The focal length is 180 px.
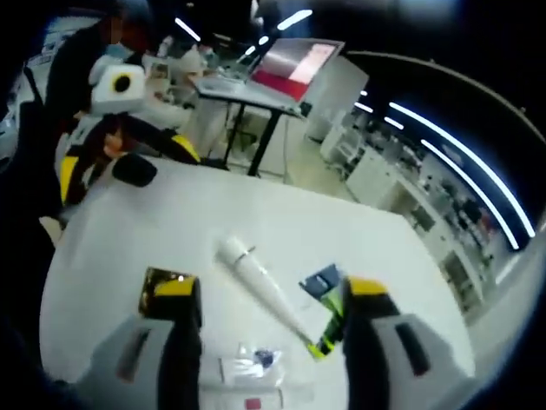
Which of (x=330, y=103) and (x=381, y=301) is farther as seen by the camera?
(x=330, y=103)

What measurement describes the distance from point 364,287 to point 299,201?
0.366m

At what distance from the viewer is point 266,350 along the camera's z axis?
16.3cm

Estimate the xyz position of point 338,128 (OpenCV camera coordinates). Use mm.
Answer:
(1268, -1473, 3161)

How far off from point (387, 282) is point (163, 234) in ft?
1.519

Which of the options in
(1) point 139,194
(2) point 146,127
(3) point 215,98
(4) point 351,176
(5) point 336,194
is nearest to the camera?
(2) point 146,127

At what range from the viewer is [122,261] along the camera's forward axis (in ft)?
0.543

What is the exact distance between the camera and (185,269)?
8.07 inches

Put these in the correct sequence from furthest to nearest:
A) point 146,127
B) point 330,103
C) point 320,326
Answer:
point 330,103 → point 320,326 → point 146,127

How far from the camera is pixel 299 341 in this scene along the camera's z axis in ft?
0.609

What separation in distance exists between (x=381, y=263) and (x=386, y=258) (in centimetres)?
4.8

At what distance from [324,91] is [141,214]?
4.555 m

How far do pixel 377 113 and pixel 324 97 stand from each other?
1.453 metres

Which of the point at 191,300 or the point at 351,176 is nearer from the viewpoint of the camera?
the point at 191,300

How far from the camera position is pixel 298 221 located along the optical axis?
384 mm

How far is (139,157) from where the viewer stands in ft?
0.913

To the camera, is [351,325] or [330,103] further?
[330,103]

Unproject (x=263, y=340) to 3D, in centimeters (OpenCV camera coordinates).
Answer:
(-1.1, 16.2, 17.4)

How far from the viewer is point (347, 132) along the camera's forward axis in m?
3.022

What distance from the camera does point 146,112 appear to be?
18.6 centimetres

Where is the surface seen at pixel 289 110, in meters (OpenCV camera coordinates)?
(0.041, -0.233, 0.406)

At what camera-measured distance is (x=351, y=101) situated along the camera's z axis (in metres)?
3.717

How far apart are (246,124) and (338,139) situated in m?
2.056
